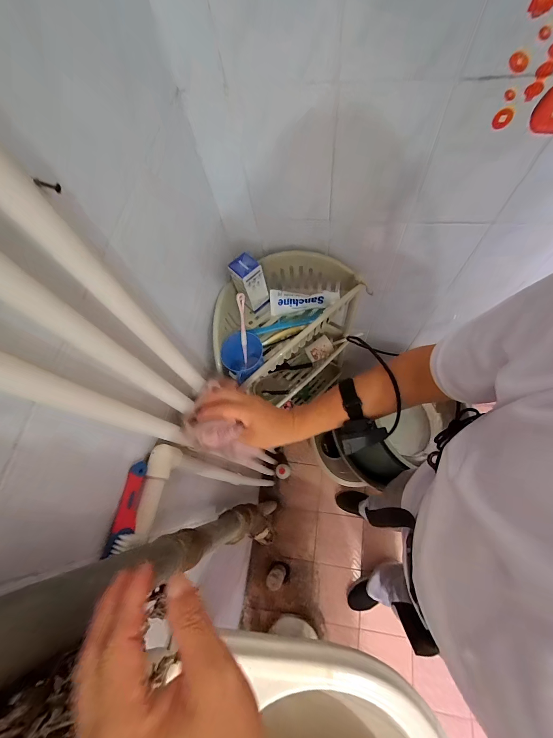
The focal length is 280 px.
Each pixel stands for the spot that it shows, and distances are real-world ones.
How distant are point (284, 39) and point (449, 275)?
54.8 centimetres

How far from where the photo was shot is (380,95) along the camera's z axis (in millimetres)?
393

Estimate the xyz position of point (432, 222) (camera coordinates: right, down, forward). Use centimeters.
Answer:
(30.7, -28.3, 54.4)

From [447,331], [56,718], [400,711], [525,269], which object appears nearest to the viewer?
[56,718]

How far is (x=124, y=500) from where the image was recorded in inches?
13.88

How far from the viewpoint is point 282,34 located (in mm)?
343

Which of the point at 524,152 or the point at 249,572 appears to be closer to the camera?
the point at 524,152

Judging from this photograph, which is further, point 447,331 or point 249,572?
point 249,572

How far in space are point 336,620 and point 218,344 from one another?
127.9 cm

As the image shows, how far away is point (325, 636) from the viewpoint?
1075 mm

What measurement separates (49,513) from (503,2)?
0.79m

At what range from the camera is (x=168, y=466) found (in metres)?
0.40

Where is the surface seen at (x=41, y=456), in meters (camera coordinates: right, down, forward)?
(-0.208, 0.080, 0.253)

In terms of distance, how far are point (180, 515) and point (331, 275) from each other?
0.64 m

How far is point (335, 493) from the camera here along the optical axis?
127.6 centimetres

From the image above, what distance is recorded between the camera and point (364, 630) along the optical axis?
105.6cm

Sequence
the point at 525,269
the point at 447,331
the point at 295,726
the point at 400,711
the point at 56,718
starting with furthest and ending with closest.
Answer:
the point at 447,331
the point at 525,269
the point at 295,726
the point at 400,711
the point at 56,718

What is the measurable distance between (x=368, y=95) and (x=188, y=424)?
1.724 ft

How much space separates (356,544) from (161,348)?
128.1 centimetres

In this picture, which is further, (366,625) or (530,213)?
(366,625)

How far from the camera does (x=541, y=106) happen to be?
1.205 feet

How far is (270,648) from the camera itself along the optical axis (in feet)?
1.53

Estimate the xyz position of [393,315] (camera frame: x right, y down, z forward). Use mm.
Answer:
(365, -161, 850)
